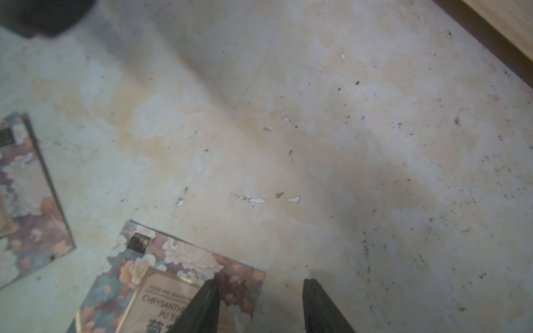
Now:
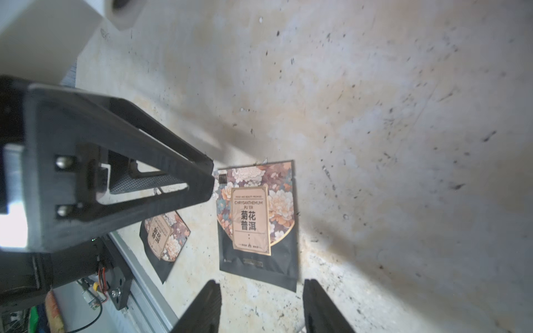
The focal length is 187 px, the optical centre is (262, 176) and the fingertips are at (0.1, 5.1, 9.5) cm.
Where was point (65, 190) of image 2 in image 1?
out of view
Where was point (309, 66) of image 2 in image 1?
[377, 135]
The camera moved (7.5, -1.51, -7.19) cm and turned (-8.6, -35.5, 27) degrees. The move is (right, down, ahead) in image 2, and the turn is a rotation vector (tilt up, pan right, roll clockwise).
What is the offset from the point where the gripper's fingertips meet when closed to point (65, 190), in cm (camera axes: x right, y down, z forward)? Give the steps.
Match in image 1: out of view, so can't triangulate
Depth by eye ≈ 8.0 cm
Right of the camera = (x − centre x) × depth ÷ focal length = (65 − 262) × 8.0 ÷ 187 = -8.4 cm
Down from the camera = (y − centre y) × depth ÷ focal length = (190 − 176) × 8.0 ÷ 187 = 0.6 cm
Offset = (right, down, depth) − fingertips = (-8.4, 0.6, 8.0) − (0.1, 5.1, 9.5) = (-8.5, -4.5, -1.5) cm
Would the fingertips close on that exact spot? no
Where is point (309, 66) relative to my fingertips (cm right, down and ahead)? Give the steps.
Match in image 1: (377, 135)
Lens distortion: small
Corrected for the turn = (377, 135) rotated by (8.6, 35.5, -27) degrees = (623, -118)
Disparity in x = 623 − 309 = 314 px
Pixels from centre = 623 − 262 = 361 px
Depth = (focal length × move right − pixels from centre × move ahead) ÷ disparity = (187 × 7.5 − 361 × (-7.19)) ÷ 314 = (1402.5 − (-2595.59)) ÷ 314 = 3998.09 ÷ 314 = 12.7 cm
Right of the camera ≈ 3.2 cm
Down from the camera ≈ -7.0 cm
Offset = (right, down, depth) − fingertips = (3.2, -7.0, 12.7) − (0.1, 5.1, 9.5) = (3.1, -12.1, 3.2) cm
Would the fingertips close on that exact spot? no
